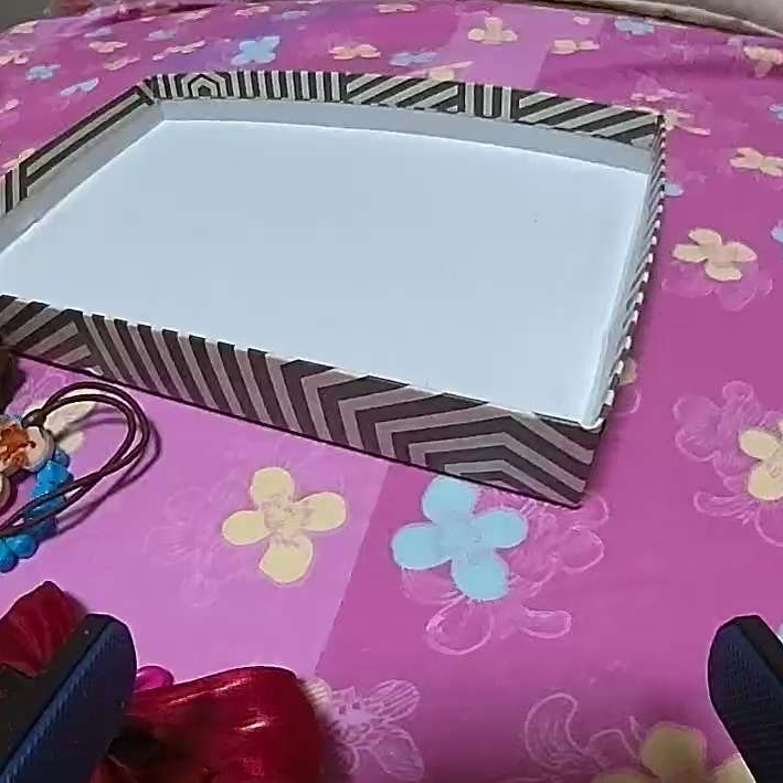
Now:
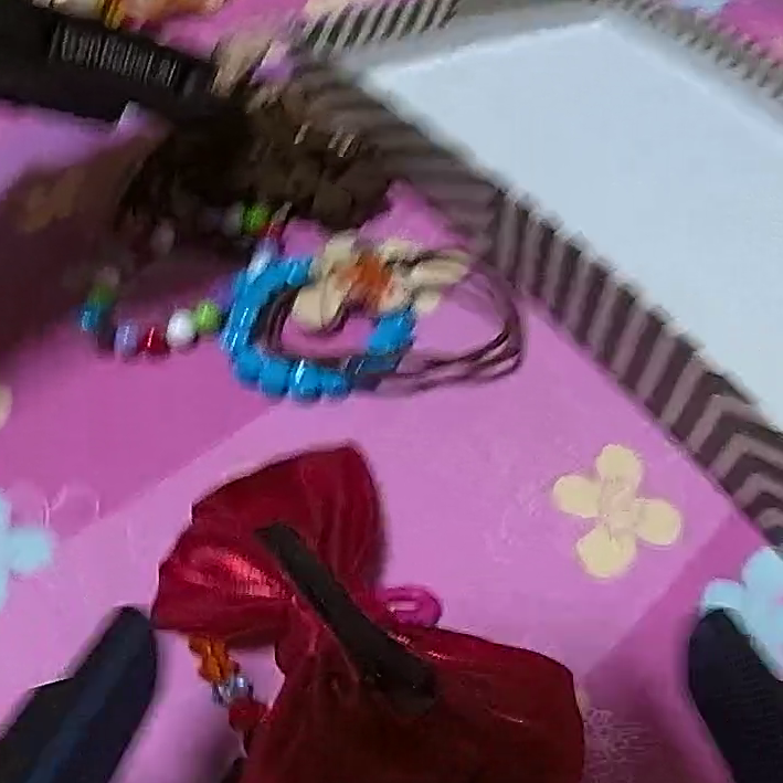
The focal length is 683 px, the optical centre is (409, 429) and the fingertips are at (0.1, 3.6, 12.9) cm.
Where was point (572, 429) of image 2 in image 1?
[221, 475]
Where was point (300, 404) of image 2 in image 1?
[5, 571]
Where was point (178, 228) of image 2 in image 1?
out of view
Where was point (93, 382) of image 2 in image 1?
out of view
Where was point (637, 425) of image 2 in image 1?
[275, 443]
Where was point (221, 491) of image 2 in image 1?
out of view
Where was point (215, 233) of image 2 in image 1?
out of view
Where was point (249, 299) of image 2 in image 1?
out of view
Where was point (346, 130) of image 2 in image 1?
out of view
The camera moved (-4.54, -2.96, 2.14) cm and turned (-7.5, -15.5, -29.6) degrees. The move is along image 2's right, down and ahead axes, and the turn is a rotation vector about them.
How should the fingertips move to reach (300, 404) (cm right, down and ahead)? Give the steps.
Match in image 1: (5, 571)
Lens distortion: too large to triangulate
Estimated depth ≈ 20.3 cm
Right of the camera = (x − centre x) × depth / focal length = (300 − 409) × 20.3 / 683 = -3.2 cm
Down from the camera = (y − centre y) × depth / focal length = (404 − 429) × 20.3 / 683 = -0.7 cm
Offset = (right, down, depth) − fingertips = (-3.2, -0.7, 20.3) − (0.1, 3.6, 12.9) = (-3.3, -4.3, 7.4) cm
Would the fingertips close on that exact spot? no
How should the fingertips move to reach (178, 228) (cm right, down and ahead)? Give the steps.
Match in image 1: out of view, so can't triangulate
Estimated depth ≈ 23.5 cm
Right of the camera ≈ -8.6 cm
Down from the camera ≈ -7.5 cm
Offset = (right, down, depth) − fingertips = (-8.6, -7.5, 23.5) − (0.1, 3.6, 12.9) = (-8.7, -11.1, 10.6) cm
Would the fingertips close on that exact spot? no
